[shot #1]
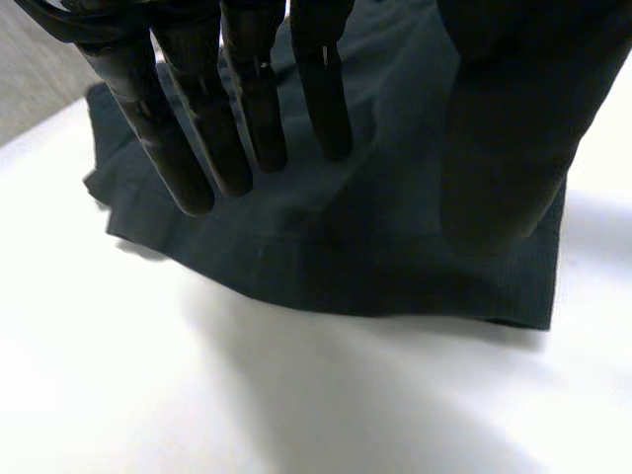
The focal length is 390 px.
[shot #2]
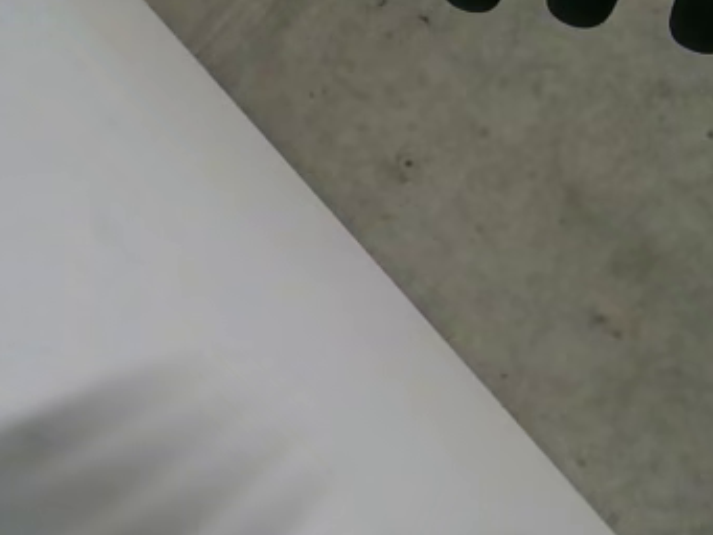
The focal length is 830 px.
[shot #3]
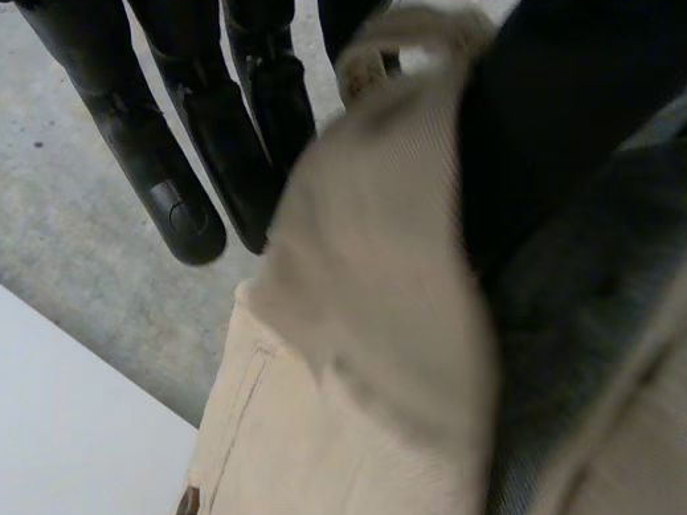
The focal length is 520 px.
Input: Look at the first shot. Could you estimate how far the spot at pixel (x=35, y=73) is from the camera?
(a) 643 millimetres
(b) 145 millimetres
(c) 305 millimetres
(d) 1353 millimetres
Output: (a) 643 millimetres
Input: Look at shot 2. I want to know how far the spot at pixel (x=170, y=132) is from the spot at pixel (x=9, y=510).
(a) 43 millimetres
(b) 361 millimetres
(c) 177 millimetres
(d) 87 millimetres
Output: (b) 361 millimetres
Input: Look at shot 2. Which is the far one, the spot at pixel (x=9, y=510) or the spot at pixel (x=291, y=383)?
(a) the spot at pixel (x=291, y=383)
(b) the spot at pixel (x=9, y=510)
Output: (a) the spot at pixel (x=291, y=383)
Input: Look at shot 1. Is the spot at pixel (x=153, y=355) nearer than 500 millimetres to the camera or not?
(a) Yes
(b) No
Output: (a) Yes
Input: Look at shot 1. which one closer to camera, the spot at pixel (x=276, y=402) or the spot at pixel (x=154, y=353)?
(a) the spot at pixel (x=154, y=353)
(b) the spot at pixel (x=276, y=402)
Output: (b) the spot at pixel (x=276, y=402)
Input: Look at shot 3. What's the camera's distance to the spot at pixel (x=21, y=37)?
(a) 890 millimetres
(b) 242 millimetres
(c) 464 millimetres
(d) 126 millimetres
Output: (c) 464 millimetres
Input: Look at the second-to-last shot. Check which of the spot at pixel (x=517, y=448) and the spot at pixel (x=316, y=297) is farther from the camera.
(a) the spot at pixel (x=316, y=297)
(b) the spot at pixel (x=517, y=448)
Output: (b) the spot at pixel (x=517, y=448)
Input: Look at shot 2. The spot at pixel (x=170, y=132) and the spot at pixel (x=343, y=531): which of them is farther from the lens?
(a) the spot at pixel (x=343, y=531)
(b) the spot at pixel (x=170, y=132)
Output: (b) the spot at pixel (x=170, y=132)
